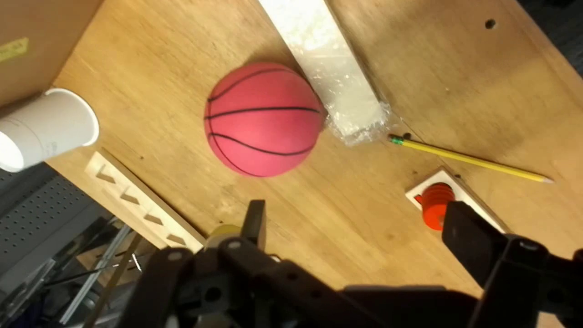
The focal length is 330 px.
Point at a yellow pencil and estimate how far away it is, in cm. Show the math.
Location: (397, 140)
Edges: (389, 137), (554, 182)
Span in pixels = √((554 - 389)² + (182 - 137)²) = 171 px
Real span ≈ 18.1 cm
Distance from the camera = focal length · real span / span in pixels = 330 · 18.1 / 171 = 34.9 cm
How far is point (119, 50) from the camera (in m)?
0.418
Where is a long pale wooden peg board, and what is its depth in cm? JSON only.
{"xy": [120, 183], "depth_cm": 51.0}
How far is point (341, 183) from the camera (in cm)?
43.4
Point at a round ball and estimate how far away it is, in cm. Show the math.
Location: (264, 113)
Edges: (221, 160), (303, 79)
Span in pixels = √((303 - 221)² + (160 - 79)²) = 115 px
Real span ≈ 11.0 cm
Distance from the camera = focal length · real span / span in pixels = 330 · 11.0 / 115 = 31.6 cm
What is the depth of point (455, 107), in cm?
35.4
